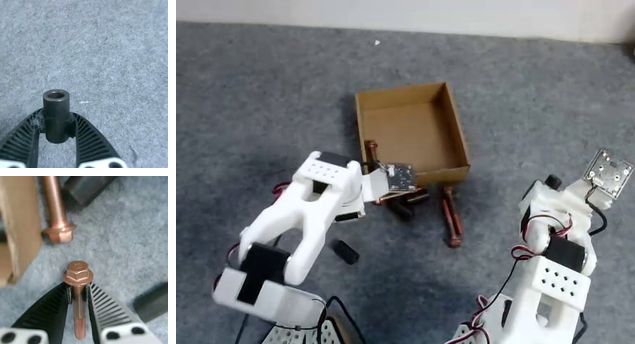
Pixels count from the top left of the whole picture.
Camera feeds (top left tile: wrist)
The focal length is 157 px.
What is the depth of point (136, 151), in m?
0.187
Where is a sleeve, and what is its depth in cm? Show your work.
Pixel: (55, 112)
Edge pixels: (54, 89), (61, 142)
Apparent span = √((61 − 54)² + (142 − 89)²) = 53 px
Real span ≈ 3.9 cm
Distance from the camera = focal length × real span ÷ apparent span = 157 × 3.9 ÷ 53 = 11.6 cm
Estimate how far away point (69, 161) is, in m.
0.194
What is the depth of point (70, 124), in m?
0.115
